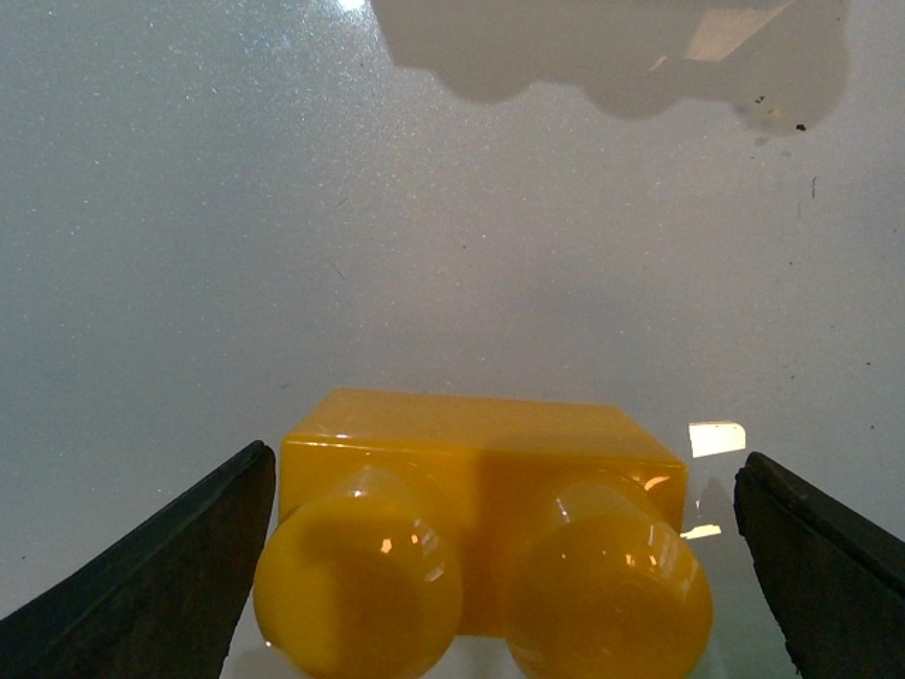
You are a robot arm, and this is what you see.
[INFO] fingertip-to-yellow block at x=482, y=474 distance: 2.0 cm
